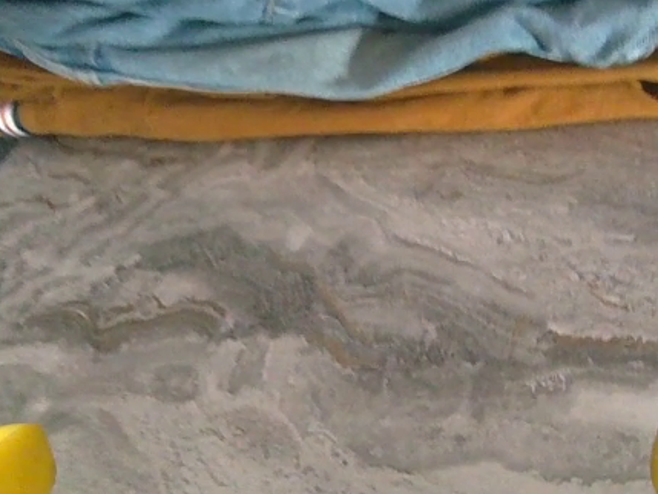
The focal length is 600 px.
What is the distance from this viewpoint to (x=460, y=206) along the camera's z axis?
0.803 ft

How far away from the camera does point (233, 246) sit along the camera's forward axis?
25.3cm

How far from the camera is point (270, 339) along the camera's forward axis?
217 mm

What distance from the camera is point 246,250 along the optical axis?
0.25m

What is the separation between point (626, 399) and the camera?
0.18 m

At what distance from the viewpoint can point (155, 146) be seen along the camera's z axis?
31.5cm

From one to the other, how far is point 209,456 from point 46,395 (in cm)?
7.1

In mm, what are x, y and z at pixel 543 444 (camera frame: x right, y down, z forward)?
(62, 57, 174)

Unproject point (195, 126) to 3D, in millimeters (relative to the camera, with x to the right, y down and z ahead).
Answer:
(-65, -59, 295)

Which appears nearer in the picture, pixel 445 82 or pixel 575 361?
pixel 575 361

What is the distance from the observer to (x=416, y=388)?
0.19 m

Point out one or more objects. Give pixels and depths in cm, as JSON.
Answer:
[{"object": "brown cloth", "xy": [376, 112], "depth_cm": 26.9}]

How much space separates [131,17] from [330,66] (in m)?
0.10

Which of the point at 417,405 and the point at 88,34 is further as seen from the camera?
the point at 88,34

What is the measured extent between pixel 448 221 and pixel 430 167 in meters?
0.03

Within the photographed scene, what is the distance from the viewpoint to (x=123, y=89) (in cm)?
29.7

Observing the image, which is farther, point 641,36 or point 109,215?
point 109,215

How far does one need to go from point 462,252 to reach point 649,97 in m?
0.10
